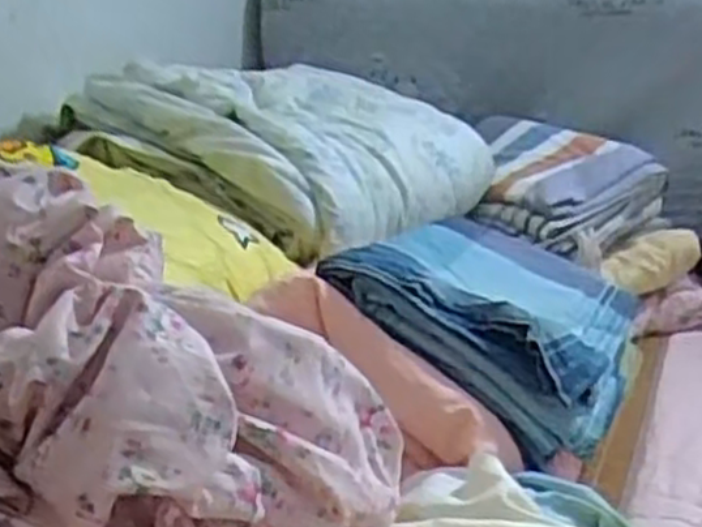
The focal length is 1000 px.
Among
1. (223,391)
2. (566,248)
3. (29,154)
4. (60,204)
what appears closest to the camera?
(223,391)

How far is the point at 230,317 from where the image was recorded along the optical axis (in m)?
0.548

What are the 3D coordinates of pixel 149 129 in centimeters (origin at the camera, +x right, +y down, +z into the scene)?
(-24.6, -16.3, 121.8)

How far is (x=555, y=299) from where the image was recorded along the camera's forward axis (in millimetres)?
1112

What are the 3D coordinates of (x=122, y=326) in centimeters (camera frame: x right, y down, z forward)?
(-11.3, 3.1, 48.7)

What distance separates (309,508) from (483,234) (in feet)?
2.386

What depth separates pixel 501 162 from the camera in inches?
63.57

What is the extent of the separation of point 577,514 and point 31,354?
0.509m

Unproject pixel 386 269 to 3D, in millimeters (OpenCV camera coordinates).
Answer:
(33, 5, 914)

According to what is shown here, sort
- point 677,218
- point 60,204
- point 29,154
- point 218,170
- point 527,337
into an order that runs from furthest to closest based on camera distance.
point 677,218 > point 218,170 > point 29,154 > point 527,337 > point 60,204

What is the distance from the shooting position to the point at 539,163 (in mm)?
1624

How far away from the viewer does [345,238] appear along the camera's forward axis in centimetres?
115.6

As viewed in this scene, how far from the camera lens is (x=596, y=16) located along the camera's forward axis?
74.47 inches

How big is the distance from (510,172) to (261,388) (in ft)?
3.620

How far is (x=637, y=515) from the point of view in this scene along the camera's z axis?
103.8 cm

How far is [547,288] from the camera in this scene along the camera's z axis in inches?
44.35

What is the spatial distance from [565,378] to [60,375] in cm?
54.2

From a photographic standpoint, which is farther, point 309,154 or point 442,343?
point 309,154

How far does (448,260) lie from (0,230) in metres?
0.616

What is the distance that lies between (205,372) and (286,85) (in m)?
0.951

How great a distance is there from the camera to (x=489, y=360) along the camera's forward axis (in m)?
0.885

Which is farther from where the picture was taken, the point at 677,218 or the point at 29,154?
the point at 677,218

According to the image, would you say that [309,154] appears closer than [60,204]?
No
